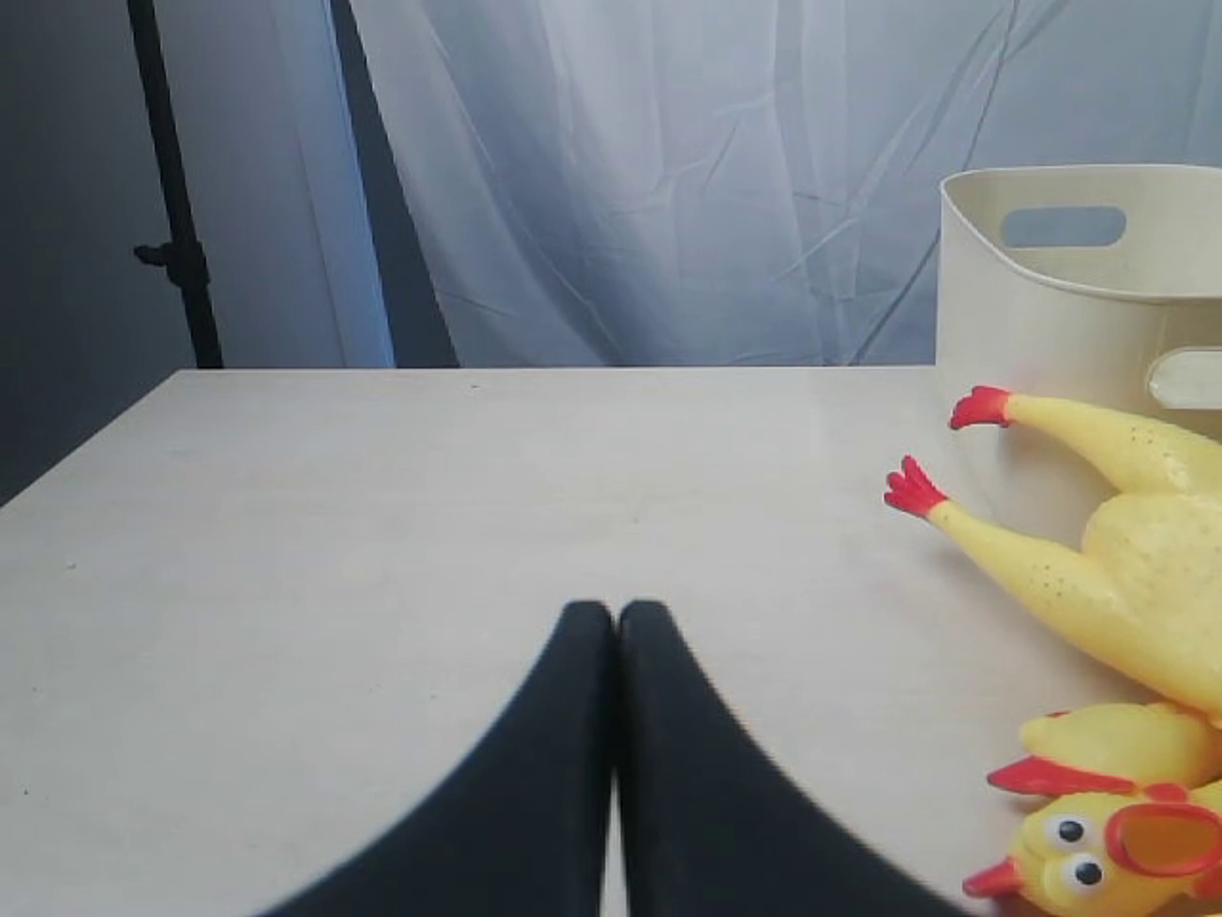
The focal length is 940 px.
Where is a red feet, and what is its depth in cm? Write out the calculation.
Location: (913, 495)
Edge pixels: (893, 507), (927, 477)
Apparent size = √((927 - 893)² + (507 - 477)²) = 45 px
True size ≈ 2.2 cm
Depth = focal length · true size / apparent size = 940 · 2.2 / 45 = 46.0 cm
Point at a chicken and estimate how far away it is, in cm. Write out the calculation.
Location: (1135, 600)
Edge pixels: (1043, 620), (1158, 422)
Apparent size = √((1158 - 1043)² + (620 - 422)²) = 229 px
True size ≈ 8.6 cm
Depth = focal length · true size / apparent size = 940 · 8.6 / 229 = 35.3 cm
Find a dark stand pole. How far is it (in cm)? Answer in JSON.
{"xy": [184, 262], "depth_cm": 80.5}
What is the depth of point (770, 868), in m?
0.064
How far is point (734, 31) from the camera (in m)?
0.744
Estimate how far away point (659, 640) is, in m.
0.103
